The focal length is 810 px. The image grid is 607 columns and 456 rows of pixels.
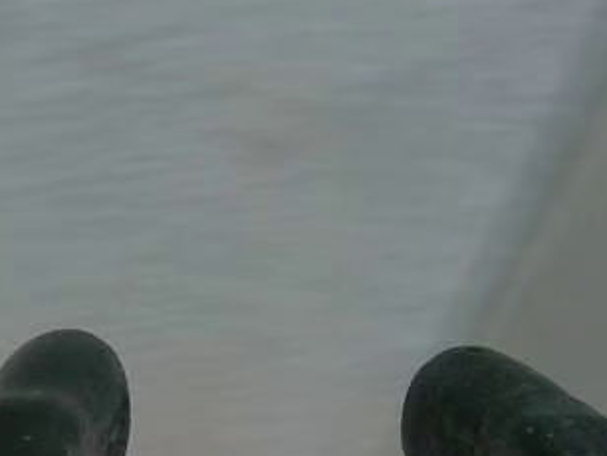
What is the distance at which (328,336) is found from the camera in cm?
16.8

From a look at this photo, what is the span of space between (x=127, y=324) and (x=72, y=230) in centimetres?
2.2

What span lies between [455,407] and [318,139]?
0.234 ft

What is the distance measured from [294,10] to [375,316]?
64mm

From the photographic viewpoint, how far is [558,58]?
15.7 centimetres

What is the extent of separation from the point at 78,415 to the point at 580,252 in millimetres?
128

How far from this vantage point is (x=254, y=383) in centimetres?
16.7

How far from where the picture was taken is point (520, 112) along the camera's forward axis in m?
0.16

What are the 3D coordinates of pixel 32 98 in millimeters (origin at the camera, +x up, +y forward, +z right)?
(22, 132, -45)

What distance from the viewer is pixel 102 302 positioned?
0.493 ft

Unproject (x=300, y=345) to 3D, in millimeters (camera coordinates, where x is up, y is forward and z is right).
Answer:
(-25, 167, -1)

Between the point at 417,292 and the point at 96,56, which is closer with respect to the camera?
the point at 96,56

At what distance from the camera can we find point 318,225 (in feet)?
0.52

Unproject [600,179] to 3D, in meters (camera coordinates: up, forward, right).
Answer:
(0.009, 0.169, 0.059)

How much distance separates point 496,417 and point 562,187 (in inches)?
3.76

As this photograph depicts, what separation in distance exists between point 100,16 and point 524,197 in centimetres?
8.9

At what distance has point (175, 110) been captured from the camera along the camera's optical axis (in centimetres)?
14.1

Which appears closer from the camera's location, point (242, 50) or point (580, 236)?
point (242, 50)

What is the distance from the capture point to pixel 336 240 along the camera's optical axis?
160 millimetres

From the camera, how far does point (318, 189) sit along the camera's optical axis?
154mm
